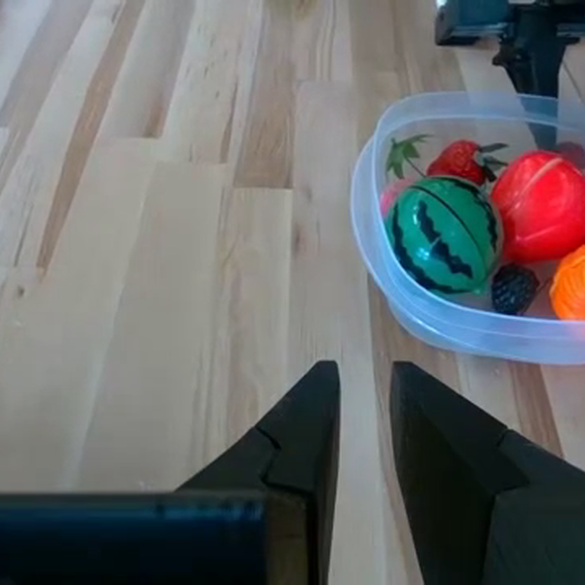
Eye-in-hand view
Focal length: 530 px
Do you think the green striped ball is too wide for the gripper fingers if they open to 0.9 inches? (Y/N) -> Y
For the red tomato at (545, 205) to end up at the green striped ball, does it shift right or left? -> left
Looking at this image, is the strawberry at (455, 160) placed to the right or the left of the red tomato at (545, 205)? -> left
